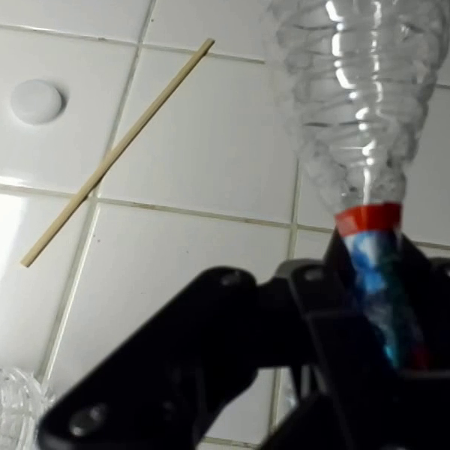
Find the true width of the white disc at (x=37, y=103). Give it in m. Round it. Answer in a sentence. To fit around the white disc at (x=37, y=103), the fingers should spread 0.03m.
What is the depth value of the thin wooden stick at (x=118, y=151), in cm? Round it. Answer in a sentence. The thin wooden stick at (x=118, y=151) appears at a camera distance of 33cm.
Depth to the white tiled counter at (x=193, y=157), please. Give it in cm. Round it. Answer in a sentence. Relative to the camera, the white tiled counter at (x=193, y=157) sits at a depth of 33cm.
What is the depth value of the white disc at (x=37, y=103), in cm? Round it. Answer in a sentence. The estimated depth of the white disc at (x=37, y=103) from the camera is 34cm.
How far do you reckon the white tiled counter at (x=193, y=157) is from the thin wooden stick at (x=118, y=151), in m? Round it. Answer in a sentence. As the crow flies, the white tiled counter at (x=193, y=157) to the thin wooden stick at (x=118, y=151) is 0.05m.
